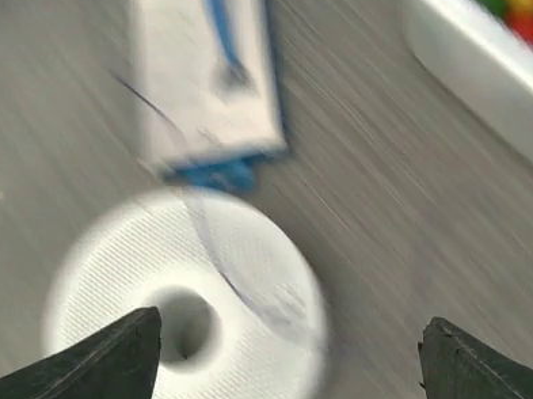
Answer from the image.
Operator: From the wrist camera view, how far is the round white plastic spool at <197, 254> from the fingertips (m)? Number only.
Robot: 0.240
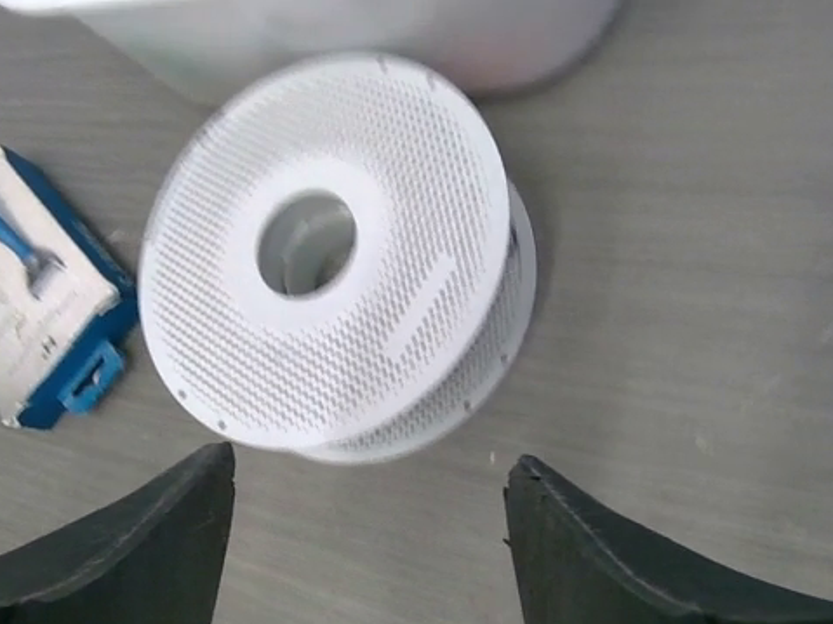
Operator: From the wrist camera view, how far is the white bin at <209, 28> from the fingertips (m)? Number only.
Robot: 0.277
